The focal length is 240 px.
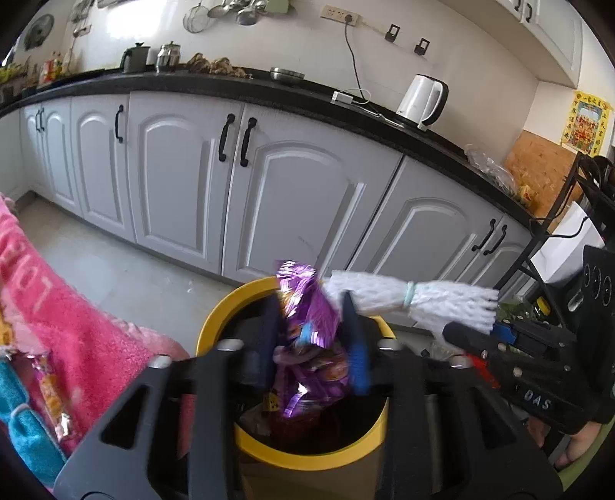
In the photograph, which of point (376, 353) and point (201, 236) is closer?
point (376, 353)

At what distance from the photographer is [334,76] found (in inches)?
32.58

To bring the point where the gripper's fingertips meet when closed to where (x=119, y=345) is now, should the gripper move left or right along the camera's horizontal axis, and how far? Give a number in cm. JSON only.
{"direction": "left", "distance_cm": 16.8}

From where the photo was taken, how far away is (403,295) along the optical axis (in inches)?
6.63

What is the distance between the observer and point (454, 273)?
2.252 ft

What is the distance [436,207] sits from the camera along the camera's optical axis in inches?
22.13

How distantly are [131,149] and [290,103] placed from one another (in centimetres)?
52.2

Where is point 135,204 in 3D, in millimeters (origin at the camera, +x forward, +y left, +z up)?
(669, 609, 145)

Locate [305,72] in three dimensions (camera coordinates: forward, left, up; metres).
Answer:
(0.827, 0.009, 0.746)

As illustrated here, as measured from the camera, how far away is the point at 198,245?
74.5cm

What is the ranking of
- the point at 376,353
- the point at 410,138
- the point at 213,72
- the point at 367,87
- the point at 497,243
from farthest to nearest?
1. the point at 367,87
2. the point at 213,72
3. the point at 497,243
4. the point at 410,138
5. the point at 376,353

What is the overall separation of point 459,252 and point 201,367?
30.13 inches

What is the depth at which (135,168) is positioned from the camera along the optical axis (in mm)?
585

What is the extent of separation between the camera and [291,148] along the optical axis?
523mm

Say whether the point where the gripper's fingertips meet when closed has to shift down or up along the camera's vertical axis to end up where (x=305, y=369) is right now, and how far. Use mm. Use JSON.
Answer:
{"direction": "down", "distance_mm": 23}

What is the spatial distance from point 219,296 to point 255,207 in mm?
433

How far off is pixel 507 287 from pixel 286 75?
1191 mm

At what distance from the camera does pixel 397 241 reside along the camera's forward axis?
64.3 centimetres

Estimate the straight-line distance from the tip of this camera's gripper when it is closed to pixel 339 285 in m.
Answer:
0.057

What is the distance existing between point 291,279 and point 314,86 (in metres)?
0.987

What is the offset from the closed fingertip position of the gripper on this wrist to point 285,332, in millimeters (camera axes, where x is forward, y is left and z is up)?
(-36, 9, -2)

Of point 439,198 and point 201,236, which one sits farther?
point 201,236

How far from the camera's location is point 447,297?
0.151 metres

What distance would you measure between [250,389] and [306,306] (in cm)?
4.3

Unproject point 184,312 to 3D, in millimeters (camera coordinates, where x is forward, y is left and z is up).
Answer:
(765, 454, -248)

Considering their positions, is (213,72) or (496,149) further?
(496,149)

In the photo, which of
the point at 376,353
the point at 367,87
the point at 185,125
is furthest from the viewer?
the point at 367,87
